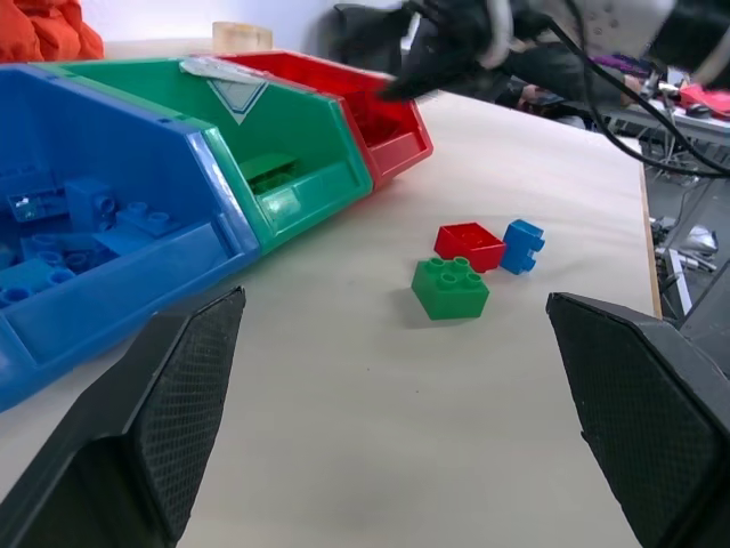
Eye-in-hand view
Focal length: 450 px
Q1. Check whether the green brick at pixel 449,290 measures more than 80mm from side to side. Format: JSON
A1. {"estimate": false}

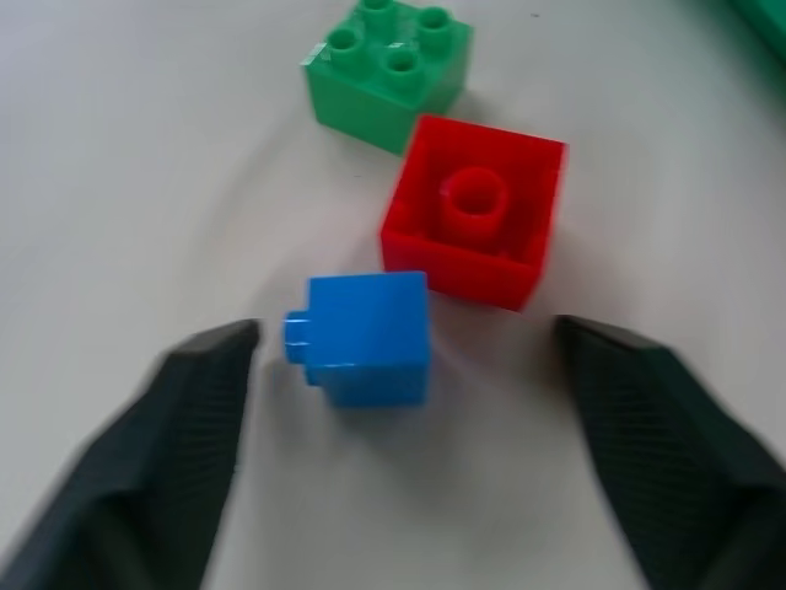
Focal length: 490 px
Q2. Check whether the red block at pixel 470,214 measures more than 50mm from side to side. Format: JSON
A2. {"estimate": false}

